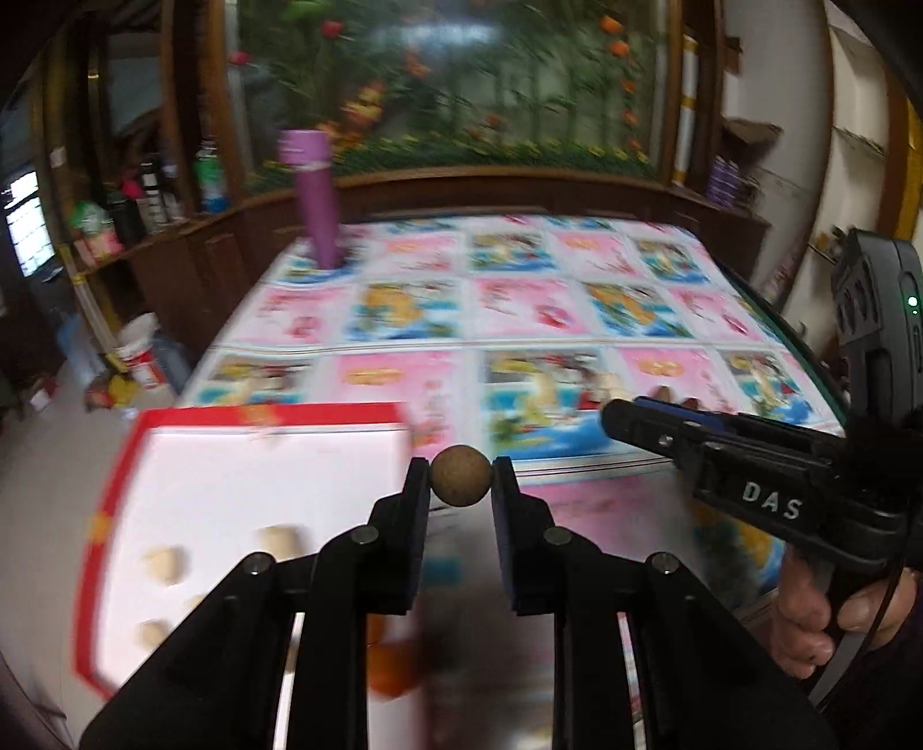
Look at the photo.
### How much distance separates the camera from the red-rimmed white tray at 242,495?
About 221 millimeters

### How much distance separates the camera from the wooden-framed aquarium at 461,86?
About 967 millimeters

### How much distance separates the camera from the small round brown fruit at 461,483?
About 107 millimeters

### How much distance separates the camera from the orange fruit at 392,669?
About 127 millimeters

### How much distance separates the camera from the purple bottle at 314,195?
About 425 millimeters

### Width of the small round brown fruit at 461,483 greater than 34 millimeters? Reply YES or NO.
NO

